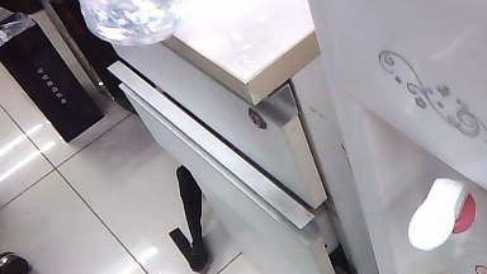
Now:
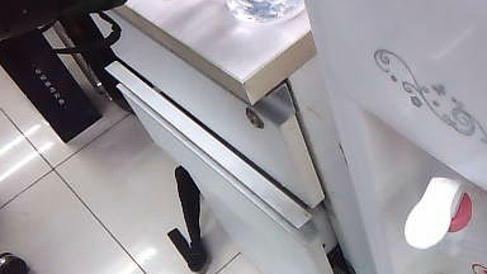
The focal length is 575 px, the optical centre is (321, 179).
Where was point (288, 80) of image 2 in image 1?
[291, 80]
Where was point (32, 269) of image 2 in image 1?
[33, 268]
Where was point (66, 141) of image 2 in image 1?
[68, 140]
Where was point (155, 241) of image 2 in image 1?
[156, 241]
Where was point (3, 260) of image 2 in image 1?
[4, 260]
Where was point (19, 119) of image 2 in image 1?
[21, 119]
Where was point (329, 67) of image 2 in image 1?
[332, 68]
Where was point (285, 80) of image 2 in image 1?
[288, 80]
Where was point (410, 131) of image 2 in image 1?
[413, 132]
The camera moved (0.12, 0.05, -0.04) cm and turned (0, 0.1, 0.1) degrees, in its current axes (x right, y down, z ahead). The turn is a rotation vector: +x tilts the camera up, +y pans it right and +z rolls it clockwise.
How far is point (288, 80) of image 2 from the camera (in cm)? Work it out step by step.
Match in image 1: (291, 80)
Lens distortion: small
Corrected for the turn = (291, 80) rotated by (0, -0.1, -0.1) degrees = (290, 80)
Parallax in x = 290 - 288 = 2 px, too small to triangulate
Estimated depth ≈ 47.1 cm
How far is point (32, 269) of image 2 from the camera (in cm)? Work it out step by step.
Match in image 1: (33, 268)
Lens distortion: small
Corrected for the turn = (33, 268) rotated by (0, -0.1, -0.1) degrees = (32, 269)
Parallax in x = 32 - 32 = 0 px, too small to triangulate
Estimated depth ≈ 149.0 cm
